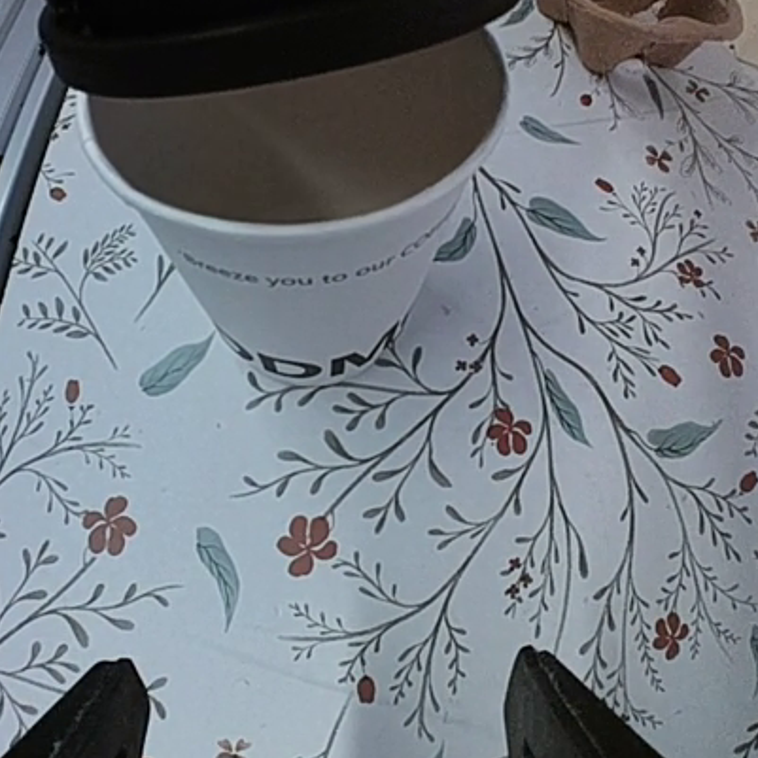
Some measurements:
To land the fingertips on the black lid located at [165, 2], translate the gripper 2.1cm left, 9.8cm up and 2.6cm forward.
